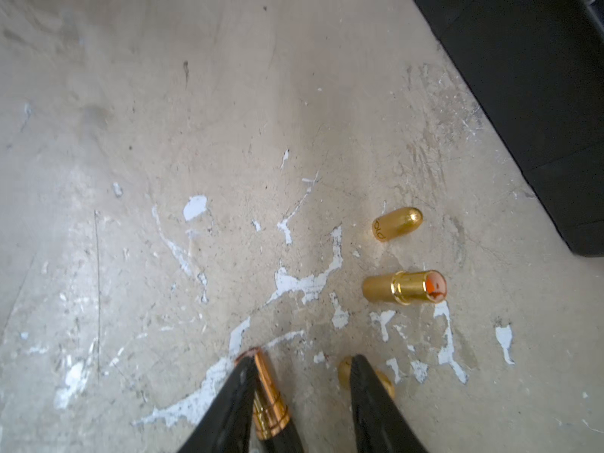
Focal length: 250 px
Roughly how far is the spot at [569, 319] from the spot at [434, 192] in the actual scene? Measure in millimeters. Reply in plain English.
The vector from the spot at [569, 319] to the spot at [434, 192] has a length of 195mm.
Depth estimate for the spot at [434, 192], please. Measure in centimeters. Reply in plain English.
The spot at [434, 192] sits 23.4cm from the camera.
